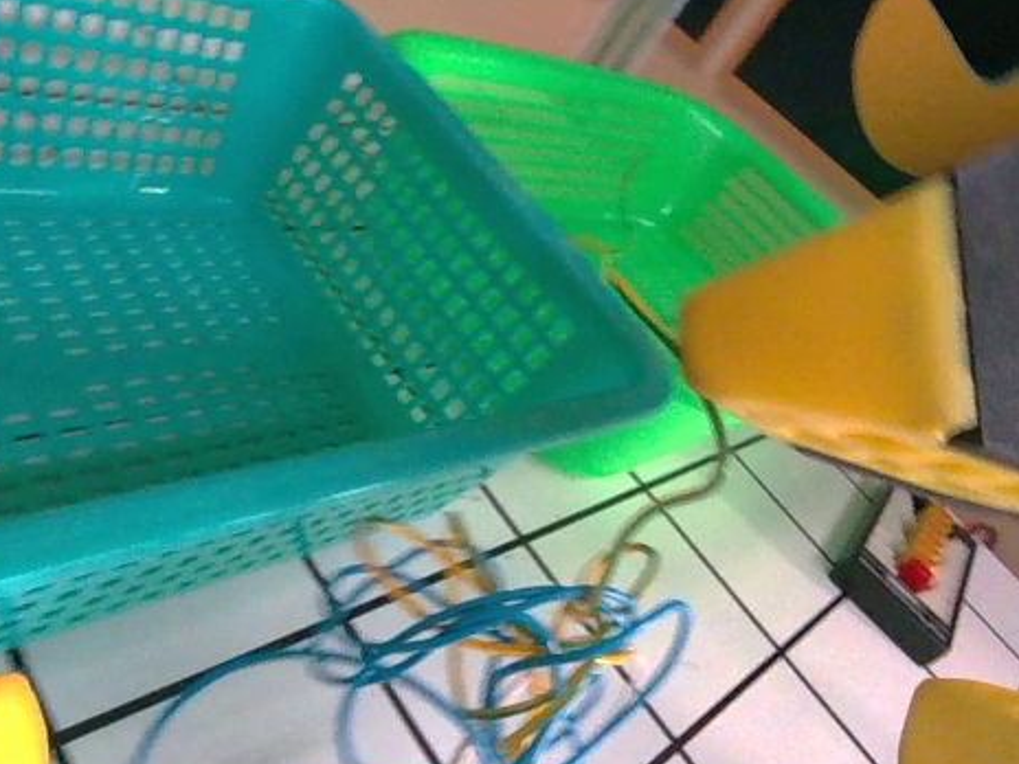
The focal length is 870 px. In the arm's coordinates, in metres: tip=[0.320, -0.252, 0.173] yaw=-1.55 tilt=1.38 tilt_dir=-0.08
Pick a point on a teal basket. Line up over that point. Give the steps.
Teal basket: pixel (150, 290)
Going straight down, the gripper lands: below the image
Gap right in the image: about -0.066 m
Gap up in the image: about 0.255 m
Image right, in the arm's axes = (cos(yaw), sin(yaw)) = (cos(-1.55), sin(-1.55)) = (0.021, -1.000)
Image up, in the arm's axes = (-sin(yaw), cos(yaw)) = (1.000, 0.021)
Move = gap right * image right + gap up * image up = -0.066 * (0.021, -1.000) + 0.255 * (1.000, 0.021) = (0.254, 0.071) m
Goal = tip + move = (0.320, -0.252) + (0.254, 0.071) = (0.574, -0.181) m
Distance to move = sqrt(0.254^2 + 0.071^2) = 0.264 m
Lined up already (within 0.02 m)? 0.264 >= 0.02, so no
